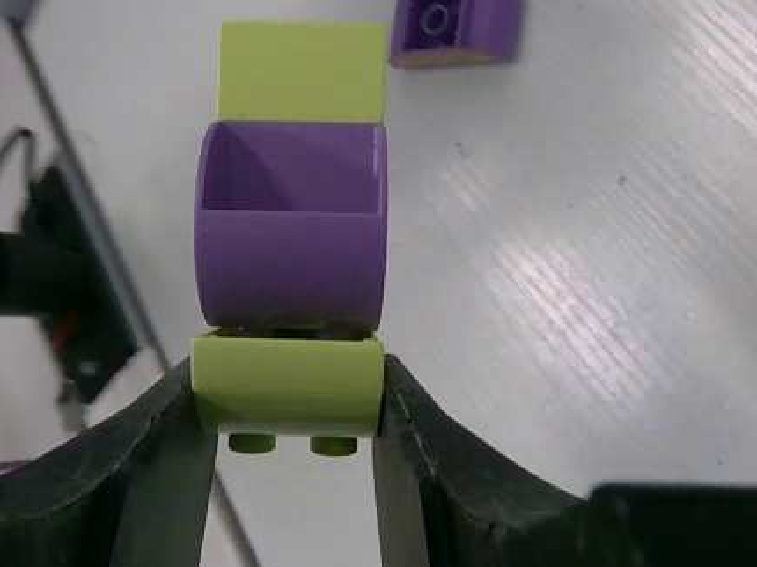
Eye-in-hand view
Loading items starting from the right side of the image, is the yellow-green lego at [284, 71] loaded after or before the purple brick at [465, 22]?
after
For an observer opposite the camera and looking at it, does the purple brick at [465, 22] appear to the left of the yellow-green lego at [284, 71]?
yes
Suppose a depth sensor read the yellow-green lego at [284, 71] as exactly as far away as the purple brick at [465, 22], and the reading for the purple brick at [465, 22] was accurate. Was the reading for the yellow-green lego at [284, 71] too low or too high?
too high
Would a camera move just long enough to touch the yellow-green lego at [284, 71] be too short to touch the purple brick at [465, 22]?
yes
